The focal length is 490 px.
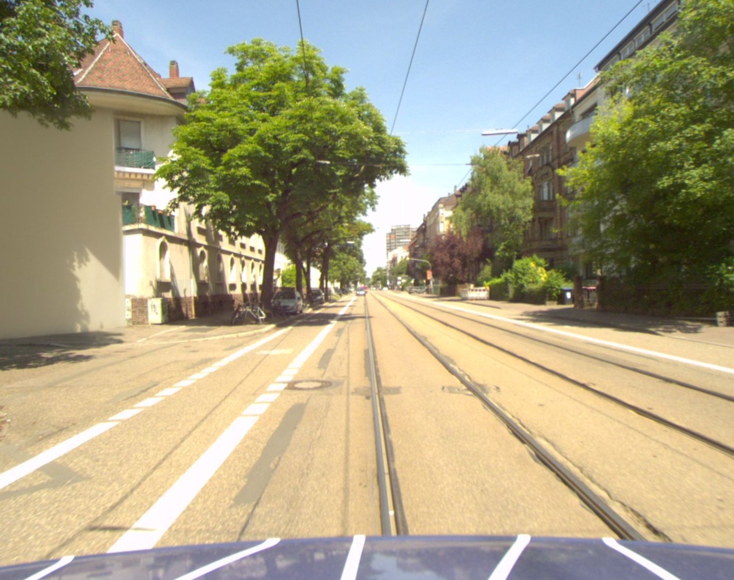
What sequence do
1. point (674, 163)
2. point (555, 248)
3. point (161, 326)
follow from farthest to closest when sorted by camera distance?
point (555, 248)
point (161, 326)
point (674, 163)

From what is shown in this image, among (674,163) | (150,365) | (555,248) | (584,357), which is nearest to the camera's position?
(584,357)

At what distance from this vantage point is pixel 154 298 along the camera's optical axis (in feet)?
66.7

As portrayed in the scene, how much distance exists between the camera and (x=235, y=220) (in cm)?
1825

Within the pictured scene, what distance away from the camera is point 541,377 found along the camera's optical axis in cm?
788

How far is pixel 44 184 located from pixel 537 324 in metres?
22.2

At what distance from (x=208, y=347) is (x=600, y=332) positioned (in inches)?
457

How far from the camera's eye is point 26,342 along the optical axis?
54.4ft

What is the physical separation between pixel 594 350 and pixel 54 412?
33.6 ft

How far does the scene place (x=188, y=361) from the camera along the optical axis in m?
11.8

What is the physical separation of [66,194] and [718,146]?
26.4 meters

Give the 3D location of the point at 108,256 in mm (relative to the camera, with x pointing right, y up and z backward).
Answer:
(-11052, 1425, -20598)

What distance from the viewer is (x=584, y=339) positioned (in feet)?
41.1

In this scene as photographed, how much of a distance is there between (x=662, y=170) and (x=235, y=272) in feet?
85.0

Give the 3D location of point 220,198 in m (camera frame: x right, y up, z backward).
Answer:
(-5.30, 3.28, -17.56)

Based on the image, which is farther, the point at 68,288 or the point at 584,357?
the point at 68,288

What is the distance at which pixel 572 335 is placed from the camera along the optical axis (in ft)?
44.8

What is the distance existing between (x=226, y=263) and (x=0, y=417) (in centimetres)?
2466

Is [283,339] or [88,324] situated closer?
[283,339]

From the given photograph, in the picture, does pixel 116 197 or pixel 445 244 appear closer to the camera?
pixel 116 197

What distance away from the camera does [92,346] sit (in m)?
15.5

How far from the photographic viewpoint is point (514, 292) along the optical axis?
37158 millimetres

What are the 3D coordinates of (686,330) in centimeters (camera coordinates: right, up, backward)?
(913, -116, -1404)
